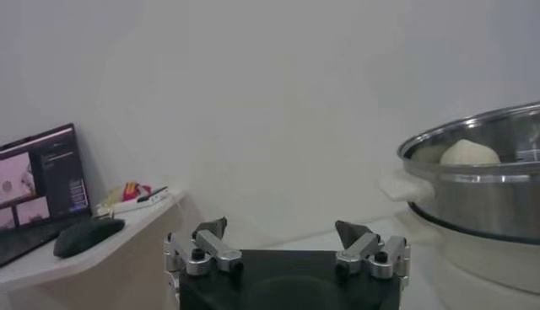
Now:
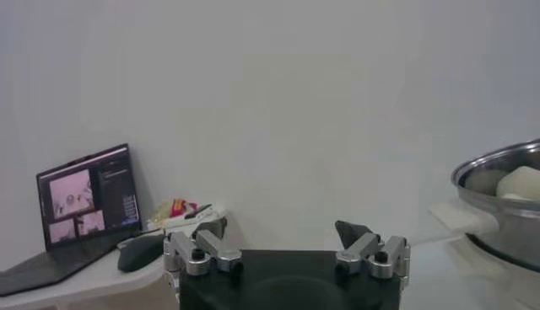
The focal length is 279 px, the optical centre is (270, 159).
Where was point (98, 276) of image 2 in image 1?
[32, 264]
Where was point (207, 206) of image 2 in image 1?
[163, 189]
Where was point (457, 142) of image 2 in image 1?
[409, 122]
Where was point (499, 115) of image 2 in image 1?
[447, 96]
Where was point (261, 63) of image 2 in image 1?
[216, 38]
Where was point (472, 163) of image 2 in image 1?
[417, 138]
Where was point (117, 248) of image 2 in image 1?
[60, 234]
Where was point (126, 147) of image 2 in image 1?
[72, 128]
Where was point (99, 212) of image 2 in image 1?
[43, 199]
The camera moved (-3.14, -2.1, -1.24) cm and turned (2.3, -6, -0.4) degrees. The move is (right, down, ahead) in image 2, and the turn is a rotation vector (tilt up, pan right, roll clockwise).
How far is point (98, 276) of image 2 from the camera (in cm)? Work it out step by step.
Same point in image 1: (32, 264)
Lens distortion: small
Corrected for the turn = (32, 264) rotated by (-2.3, 6, 0.4) degrees = (75, 267)
Parallax in x = 75 - 98 = -23 px
Pixels from centre = 75 - 270 = -195 px
Depth = (focal length × move right - pixels from centre × move ahead) / parallax = (279 × (-3.14) - (-195) × (-1.24)) / (-23) = (-876.06 - 241.8) / (-23) = -1117.86 / (-23) = 48.6 cm
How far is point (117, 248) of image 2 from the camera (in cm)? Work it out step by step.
Same point in image 1: (60, 234)
Lens distortion: small
Corrected for the turn = (60, 234) rotated by (-2.3, 6, 0.4) degrees = (100, 239)
Parallax in x = 100 - 117 = -17 px
Pixels from centre = 100 - 270 = -170 px
Depth = (focal length × move right - pixels from centre × move ahead) / parallax = (279 × (-3.14) - (-170) × (-1.24)) / (-17) = (-876.06 - 210.8) / (-17) = -1086.86 / (-17) = 63.9 cm
